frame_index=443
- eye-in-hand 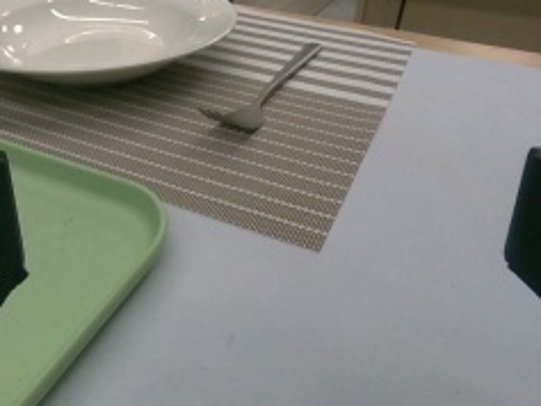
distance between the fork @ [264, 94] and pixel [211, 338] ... 19.3 cm
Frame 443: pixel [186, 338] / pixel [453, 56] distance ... 34.5 cm
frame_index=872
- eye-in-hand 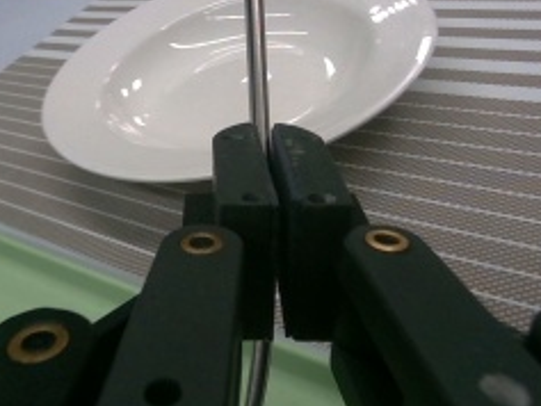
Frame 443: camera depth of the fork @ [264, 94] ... 33.1 cm
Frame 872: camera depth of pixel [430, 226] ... 20.3 cm
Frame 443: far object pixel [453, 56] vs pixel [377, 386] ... pixel [453, 56]
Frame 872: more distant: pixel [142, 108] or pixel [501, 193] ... pixel [142, 108]
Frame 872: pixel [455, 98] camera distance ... 25.6 cm
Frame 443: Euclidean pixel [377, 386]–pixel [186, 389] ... 6.4 cm
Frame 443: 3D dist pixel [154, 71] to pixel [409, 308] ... 25.1 cm
